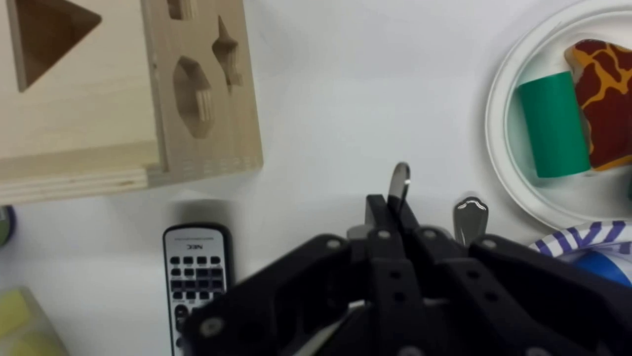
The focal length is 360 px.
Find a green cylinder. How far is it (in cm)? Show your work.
Location: (547, 94)
Edge pixels: (544, 77), (566, 175)
Apparent size = sqrt((566 - 544)^2 + (175 - 77)^2) = 100 px
Real size: about 6.0 cm
Depth = focal length * real size / apparent size = 360 * 6.0 / 100 = 21.6 cm
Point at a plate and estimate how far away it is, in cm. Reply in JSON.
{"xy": [582, 198], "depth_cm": 24.0}
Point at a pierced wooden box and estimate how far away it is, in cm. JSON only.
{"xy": [128, 114], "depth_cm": 14.4}
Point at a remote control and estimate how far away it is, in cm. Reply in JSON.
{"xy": [198, 253], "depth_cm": 25.7}
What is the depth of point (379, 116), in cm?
25.7
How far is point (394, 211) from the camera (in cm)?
15.0
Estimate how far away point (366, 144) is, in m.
0.259
